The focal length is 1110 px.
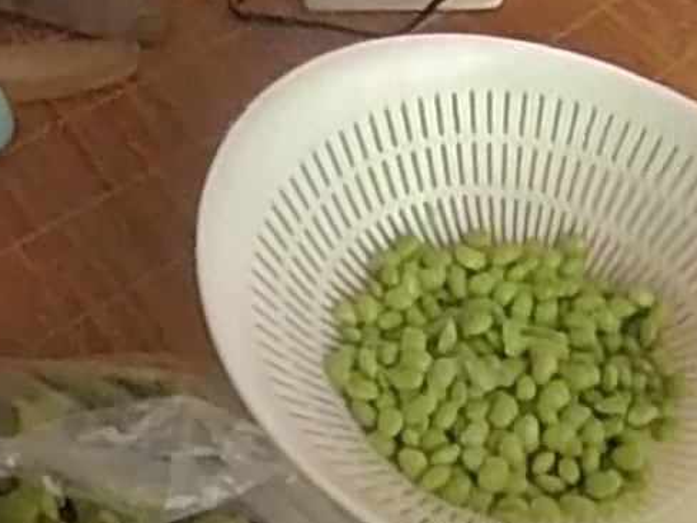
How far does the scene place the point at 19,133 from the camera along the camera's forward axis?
0.619 m

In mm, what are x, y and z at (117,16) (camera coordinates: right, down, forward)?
(-137, -146, 659)

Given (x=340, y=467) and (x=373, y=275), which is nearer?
(x=340, y=467)

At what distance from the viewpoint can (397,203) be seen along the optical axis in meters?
0.558

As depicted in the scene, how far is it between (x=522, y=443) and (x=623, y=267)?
118mm

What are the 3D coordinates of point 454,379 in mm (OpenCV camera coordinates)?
(48, 52, 498)

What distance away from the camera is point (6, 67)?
647 millimetres

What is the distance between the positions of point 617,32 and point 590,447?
292 millimetres

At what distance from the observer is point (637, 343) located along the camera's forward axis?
1.711 ft

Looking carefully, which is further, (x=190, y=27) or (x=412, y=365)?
(x=190, y=27)

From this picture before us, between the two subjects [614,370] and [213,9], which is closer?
[614,370]

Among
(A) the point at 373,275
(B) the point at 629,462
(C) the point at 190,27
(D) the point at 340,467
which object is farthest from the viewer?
(C) the point at 190,27

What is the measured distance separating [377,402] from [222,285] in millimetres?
89

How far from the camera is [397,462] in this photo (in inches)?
18.84

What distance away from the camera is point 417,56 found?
527mm

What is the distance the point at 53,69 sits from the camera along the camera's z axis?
64.6cm

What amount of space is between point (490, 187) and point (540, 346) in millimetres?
93

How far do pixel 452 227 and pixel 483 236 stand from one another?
0.017m

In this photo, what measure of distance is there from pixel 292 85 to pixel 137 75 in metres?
0.168

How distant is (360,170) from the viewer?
0.543 m

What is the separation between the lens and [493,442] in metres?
0.480

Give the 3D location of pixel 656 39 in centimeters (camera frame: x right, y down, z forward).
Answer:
(18.7, -13.5, 66.0)

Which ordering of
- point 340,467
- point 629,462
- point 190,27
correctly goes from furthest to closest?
point 190,27, point 629,462, point 340,467
